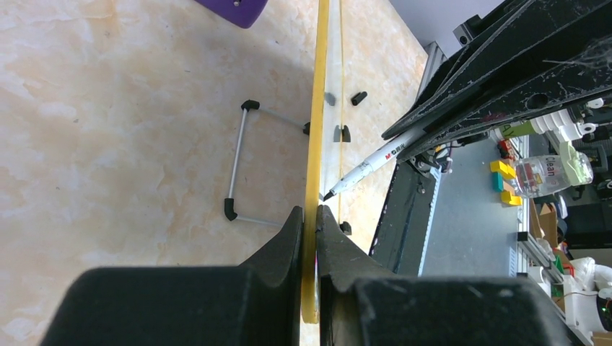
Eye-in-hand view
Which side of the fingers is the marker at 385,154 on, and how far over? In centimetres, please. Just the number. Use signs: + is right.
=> 5
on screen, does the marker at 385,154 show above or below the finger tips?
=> above
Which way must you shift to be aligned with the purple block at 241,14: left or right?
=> left
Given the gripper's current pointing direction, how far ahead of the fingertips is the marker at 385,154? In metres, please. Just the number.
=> 0.05
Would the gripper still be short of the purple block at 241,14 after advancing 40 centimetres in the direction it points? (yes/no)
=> no
